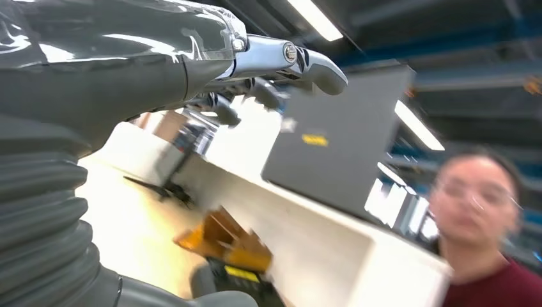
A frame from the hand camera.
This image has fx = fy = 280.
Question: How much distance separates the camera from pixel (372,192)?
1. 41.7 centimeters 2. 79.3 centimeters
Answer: 1

